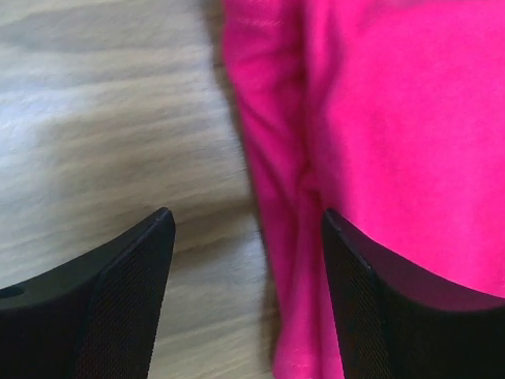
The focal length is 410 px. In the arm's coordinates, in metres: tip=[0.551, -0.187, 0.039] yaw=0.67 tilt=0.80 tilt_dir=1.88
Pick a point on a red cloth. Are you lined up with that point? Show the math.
Red cloth: pixel (415, 100)
Where the gripper would land, going straight down: (233, 206)
Offset right in the picture ≈ 0.054 m
Offset up in the picture ≈ 0.042 m
Picture right, in the arm's axes = (cos(yaw), sin(yaw)) = (cos(0.67), sin(0.67)) = (0.784, 0.621)
Picture up, in the arm's axes = (-sin(yaw), cos(yaw)) = (-0.621, 0.784)
Move = offset right × picture right + offset up × picture up = 0.054 × (0.784, 0.621) + 0.042 × (-0.621, 0.784) = (0.016, 0.066) m
Target = tip + move = (0.551, -0.187) + (0.016, 0.066) = (0.567, -0.121) m
Distance to move = √(0.016² + 0.066²) = 0.068 m
Lined up (within 0.02 m)? 0.068 ≥ 0.02, so no
